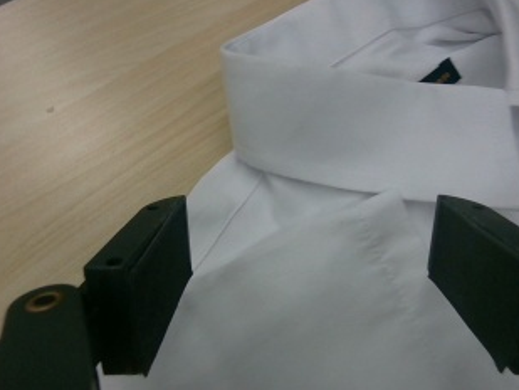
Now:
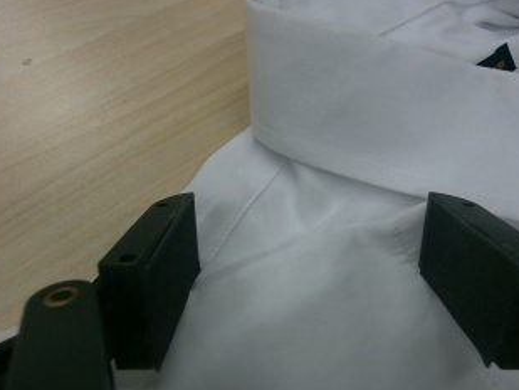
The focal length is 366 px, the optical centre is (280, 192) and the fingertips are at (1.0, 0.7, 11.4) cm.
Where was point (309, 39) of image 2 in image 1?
[270, 74]
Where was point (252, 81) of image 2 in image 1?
[230, 112]
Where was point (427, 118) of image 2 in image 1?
[372, 129]
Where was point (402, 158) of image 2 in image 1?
[356, 164]
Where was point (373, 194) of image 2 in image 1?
[337, 196]
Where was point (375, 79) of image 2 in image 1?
[326, 102]
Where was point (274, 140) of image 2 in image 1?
[252, 158]
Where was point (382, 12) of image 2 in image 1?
[337, 44]
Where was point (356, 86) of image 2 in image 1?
[312, 108]
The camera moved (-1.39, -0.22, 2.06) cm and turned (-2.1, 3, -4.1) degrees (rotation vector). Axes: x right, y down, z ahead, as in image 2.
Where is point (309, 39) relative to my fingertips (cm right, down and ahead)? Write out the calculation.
Same point in image 1: (270, 74)
Lens distortion: small
With the camera's turn undone = (270, 74) rotated by (2.1, -3, 4.1) degrees = (260, 58)
Disparity in x = 260 - 309 = -49 px
Pixels from centre = 260 - 280 = -20 px
Depth = (focal length × move right - pixels from centre × move ahead) / disparity = (366 × (-1.39) - (-20) × 2.06) / (-49) = (-508.74 - (-41.2)) / (-49) = -467.54 / (-49) = 9.5 cm
Right of the camera = (x - centre x) × depth / focal length = (309 - 280) × 9.5 / 366 = 0.8 cm
Down from the camera = (y - centre y) × depth / focal length = (39 - 192) × 9.5 / 366 = -4.0 cm
From the fingertips = (right, down, depth) - fingertips = (0.8, -4.0, 9.5) - (1.0, 0.7, 11.4) = (-0.2, -4.7, -1.9) cm
Between the fingers? no
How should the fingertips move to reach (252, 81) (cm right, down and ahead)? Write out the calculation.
Same point in image 1: (230, 112)
Lens distortion: small
With the camera's turn undone = (230, 112) rotated by (2.1, -3, 4.1) degrees = (216, 93)
Disparity in x = 216 - 252 = -36 px
Pixels from centre = 216 - 280 = -64 px
Depth = (focal length × move right - pixels from centre × move ahead) / disparity = (366 × (-1.39) - (-64) × 2.06) / (-36) = (-508.74 - (-131.84)) / (-36) = -376.9 / (-36) = 10.5 cm
Right of the camera = (x - centre x) × depth / focal length = (252 - 280) × 10.5 / 366 = -0.8 cm
Down from the camera = (y - centre y) × depth / focal length = (81 - 192) × 10.5 / 366 = -3.2 cm
From the fingertips = (right, down, depth) - fingertips = (-0.8, -3.2, 10.5) - (1.0, 0.7, 11.4) = (-1.8, -3.9, -0.9) cm
Between the fingers? no
